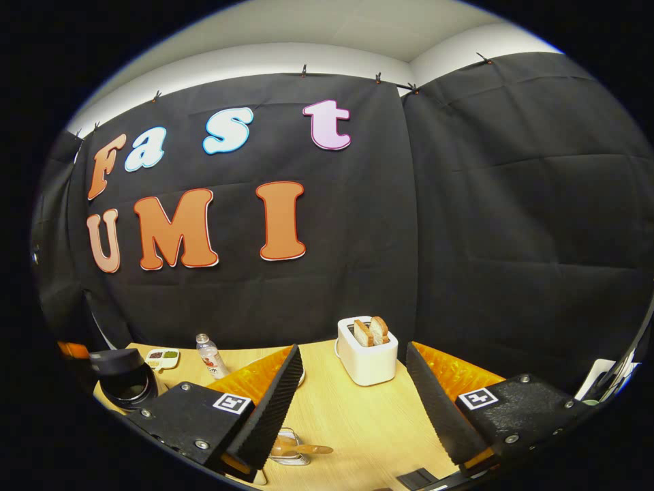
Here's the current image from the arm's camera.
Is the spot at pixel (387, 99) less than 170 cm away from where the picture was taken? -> Yes
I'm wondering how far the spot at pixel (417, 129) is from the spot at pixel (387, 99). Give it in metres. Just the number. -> 0.232
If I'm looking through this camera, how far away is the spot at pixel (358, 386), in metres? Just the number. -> 0.461
